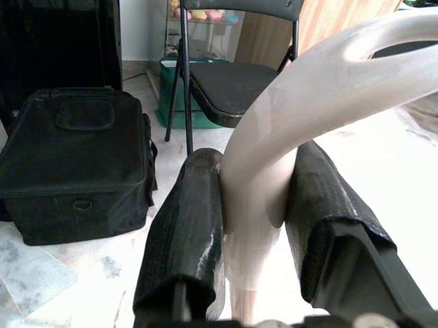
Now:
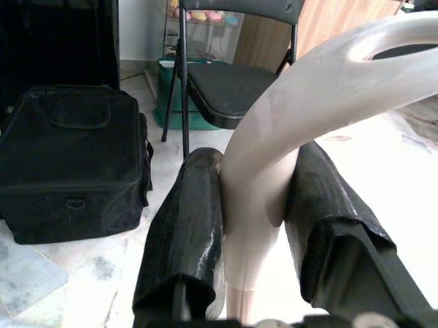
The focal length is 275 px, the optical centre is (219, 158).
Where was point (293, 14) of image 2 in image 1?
[294, 10]
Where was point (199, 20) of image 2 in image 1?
[200, 19]
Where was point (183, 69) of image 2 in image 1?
[185, 69]
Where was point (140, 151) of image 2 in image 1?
[145, 151]
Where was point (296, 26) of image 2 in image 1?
[297, 22]
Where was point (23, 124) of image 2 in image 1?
[29, 127]
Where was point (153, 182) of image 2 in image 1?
[158, 182]
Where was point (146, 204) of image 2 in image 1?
[152, 204]
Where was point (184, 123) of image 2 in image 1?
[187, 122]
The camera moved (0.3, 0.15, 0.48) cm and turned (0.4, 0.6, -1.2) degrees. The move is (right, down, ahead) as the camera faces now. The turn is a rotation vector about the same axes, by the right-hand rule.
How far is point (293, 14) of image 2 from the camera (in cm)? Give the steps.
Match in image 1: (294, 10)
Lens distortion: small
Without the rotation = (294, 10) rotated by (-0.4, -0.6, 1.2) degrees = (294, 14)
Parallax in x = 294 - 293 = 1 px, too small to triangulate
Depth by eye: about 100.2 cm
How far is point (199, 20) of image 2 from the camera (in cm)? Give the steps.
Match in image 1: (200, 19)
Lens distortion: small
Without the rotation = (200, 19) rotated by (-0.4, -0.6, 1.2) degrees = (200, 21)
Parallax in x = 200 - 199 = 1 px, too small to triangulate
Depth by eye: about 131.8 cm
